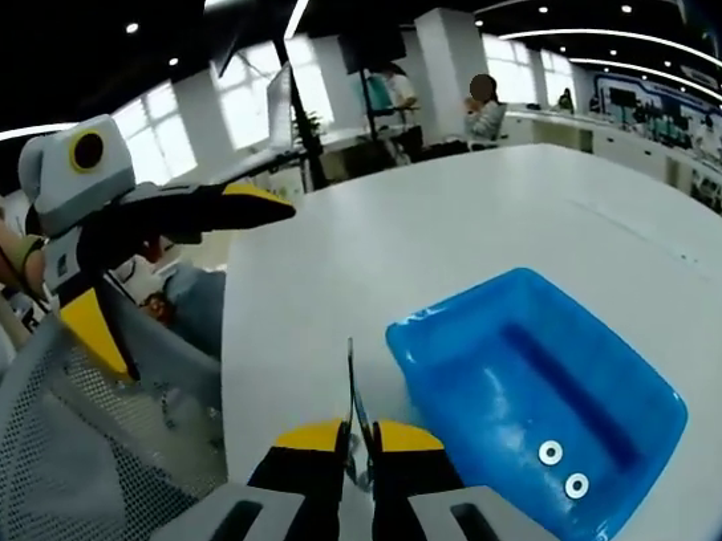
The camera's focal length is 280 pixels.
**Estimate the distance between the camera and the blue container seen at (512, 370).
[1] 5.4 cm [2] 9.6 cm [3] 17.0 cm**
3

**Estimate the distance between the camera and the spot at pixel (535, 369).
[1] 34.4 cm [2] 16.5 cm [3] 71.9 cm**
2

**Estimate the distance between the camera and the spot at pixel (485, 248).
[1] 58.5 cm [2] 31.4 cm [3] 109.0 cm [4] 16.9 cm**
2

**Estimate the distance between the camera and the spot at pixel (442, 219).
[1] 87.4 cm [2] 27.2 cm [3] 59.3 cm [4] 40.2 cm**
4

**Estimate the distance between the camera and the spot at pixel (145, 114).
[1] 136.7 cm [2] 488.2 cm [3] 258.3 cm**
3

